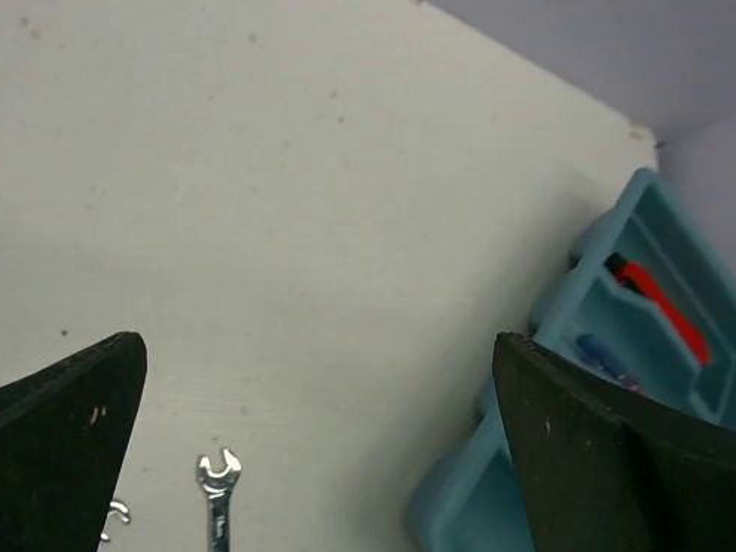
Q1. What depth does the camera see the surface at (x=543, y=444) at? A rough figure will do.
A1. 0.12 m

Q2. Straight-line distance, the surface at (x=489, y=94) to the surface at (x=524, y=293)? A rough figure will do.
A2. 0.24 m

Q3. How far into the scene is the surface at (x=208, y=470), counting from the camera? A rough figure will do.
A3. 0.39 m

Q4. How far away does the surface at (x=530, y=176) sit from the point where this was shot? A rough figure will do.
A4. 0.69 m

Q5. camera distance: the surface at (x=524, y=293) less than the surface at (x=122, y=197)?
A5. no

